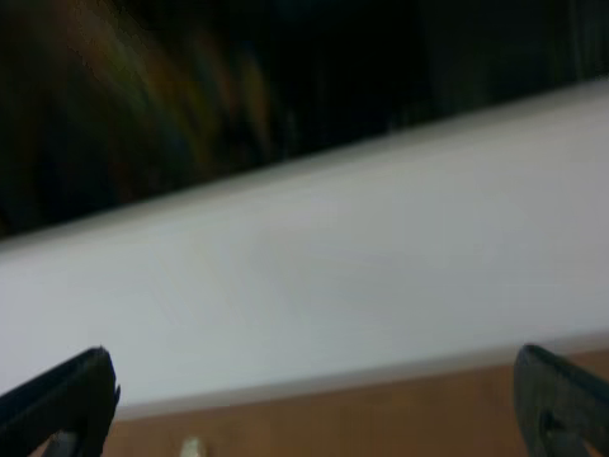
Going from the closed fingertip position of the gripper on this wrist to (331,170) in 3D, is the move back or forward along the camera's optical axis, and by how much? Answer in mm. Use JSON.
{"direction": "forward", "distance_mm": 574}

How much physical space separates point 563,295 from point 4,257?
3.428 feet

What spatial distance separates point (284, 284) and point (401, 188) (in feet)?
0.870

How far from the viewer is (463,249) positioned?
66.7cm

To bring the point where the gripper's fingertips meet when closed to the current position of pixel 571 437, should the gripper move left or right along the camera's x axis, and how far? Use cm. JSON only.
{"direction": "right", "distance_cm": 5.2}

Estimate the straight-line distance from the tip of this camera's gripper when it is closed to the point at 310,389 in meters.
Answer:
0.686

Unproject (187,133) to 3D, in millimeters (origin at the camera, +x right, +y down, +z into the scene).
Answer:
(-198, -159, 694)

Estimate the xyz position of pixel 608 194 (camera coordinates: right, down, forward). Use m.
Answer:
(0.452, -0.050, 0.604)

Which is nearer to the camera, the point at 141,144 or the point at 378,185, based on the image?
the point at 378,185

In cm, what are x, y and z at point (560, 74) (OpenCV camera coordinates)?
(36.0, -21.7, 57.1)

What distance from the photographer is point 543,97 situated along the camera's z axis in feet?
1.913

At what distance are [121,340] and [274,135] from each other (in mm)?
528

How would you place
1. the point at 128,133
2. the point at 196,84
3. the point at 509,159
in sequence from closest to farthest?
1. the point at 509,159
2. the point at 196,84
3. the point at 128,133

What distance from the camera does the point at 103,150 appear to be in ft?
2.393

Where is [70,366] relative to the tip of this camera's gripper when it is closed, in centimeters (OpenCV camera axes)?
(-4.7, -0.7, -1.3)

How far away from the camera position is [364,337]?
2.425 ft

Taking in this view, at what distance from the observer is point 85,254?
79.8 centimetres

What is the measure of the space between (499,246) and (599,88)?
26.3 cm

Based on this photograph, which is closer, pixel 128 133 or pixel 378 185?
pixel 378 185

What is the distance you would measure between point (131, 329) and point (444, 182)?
65.7 centimetres

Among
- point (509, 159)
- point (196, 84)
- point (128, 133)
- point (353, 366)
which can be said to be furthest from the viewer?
point (353, 366)

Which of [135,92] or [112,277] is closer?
[135,92]

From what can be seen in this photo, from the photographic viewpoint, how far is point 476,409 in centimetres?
58.6

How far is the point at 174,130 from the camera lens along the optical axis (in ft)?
2.283

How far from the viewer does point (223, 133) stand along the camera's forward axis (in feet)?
2.242

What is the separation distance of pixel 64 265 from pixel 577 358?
36.27 inches

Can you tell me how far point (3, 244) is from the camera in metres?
0.826
